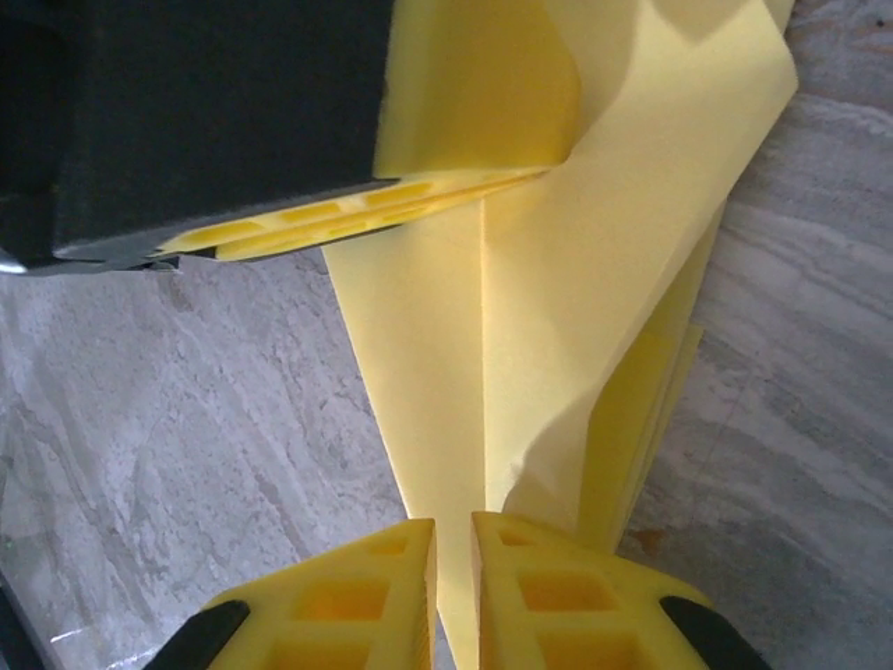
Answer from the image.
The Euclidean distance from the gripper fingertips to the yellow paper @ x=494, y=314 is 4 cm.
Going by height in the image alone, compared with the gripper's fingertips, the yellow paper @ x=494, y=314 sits higher.
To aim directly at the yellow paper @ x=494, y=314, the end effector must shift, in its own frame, up.
